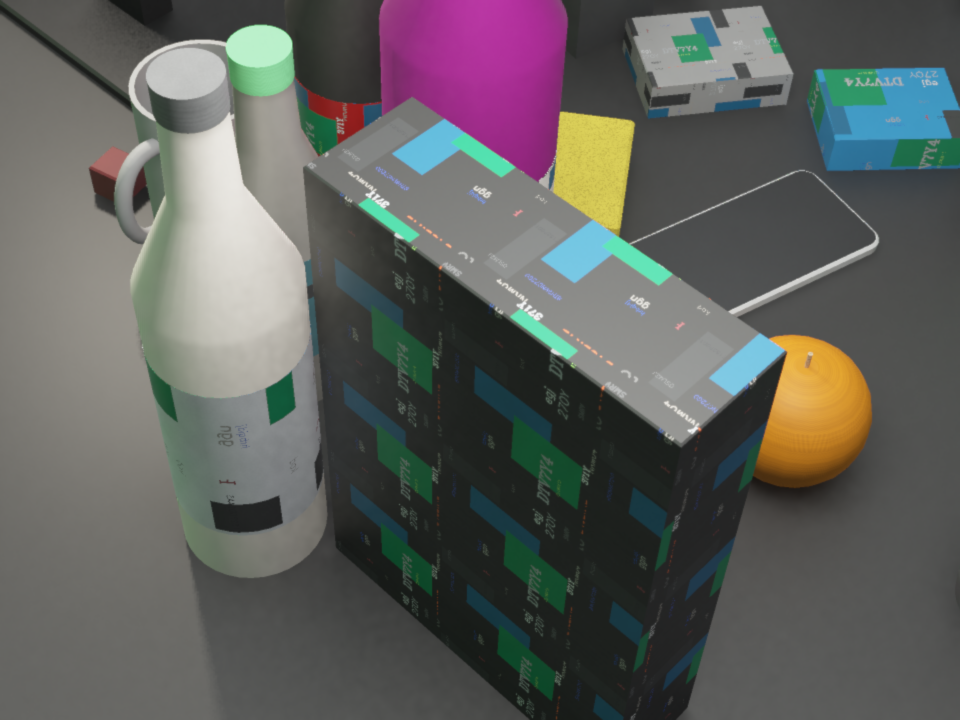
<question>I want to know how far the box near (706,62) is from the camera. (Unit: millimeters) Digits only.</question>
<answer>1017</answer>
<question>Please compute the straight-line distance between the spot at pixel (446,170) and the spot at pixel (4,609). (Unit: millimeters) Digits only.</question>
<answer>353</answer>
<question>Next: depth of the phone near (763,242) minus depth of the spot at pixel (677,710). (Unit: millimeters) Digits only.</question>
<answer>206</answer>
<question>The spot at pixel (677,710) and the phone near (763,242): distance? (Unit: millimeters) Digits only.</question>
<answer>326</answer>
